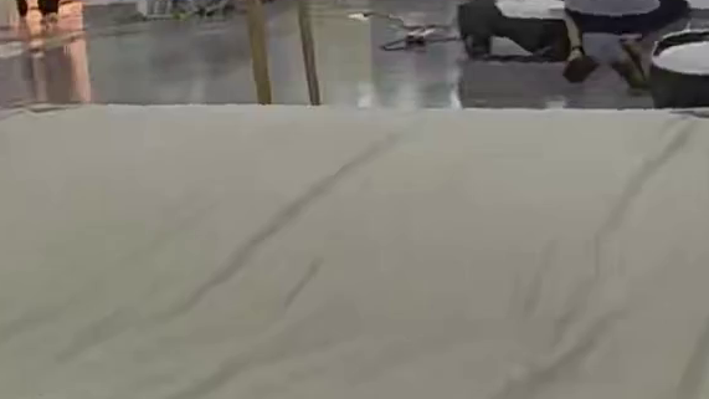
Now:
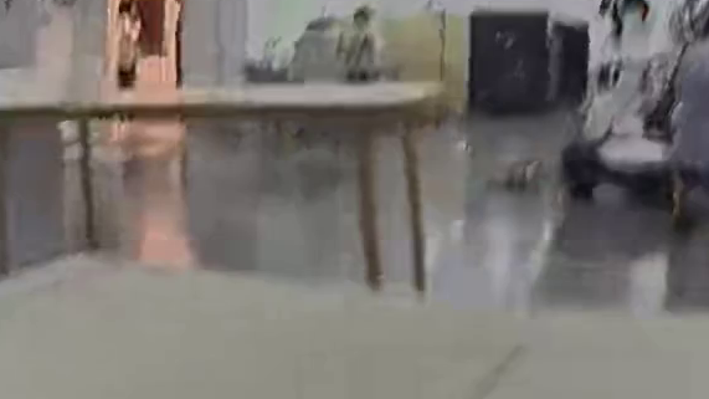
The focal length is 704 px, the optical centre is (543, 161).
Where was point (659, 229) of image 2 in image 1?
[556, 78]
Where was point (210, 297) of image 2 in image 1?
[105, 128]
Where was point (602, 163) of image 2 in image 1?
[499, 16]
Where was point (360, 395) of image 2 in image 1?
[233, 178]
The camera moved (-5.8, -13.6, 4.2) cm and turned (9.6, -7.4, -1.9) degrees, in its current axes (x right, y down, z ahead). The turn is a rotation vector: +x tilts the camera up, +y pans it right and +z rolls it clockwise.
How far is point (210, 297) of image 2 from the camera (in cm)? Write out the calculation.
Same point in image 1: (105, 128)
Lens distortion: too large to triangulate
Depth by eye ~ 113.2 cm
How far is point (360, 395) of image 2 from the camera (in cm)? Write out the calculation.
Same point in image 1: (233, 178)
Lens distortion: too large to triangulate
Depth by eye ~ 82.6 cm
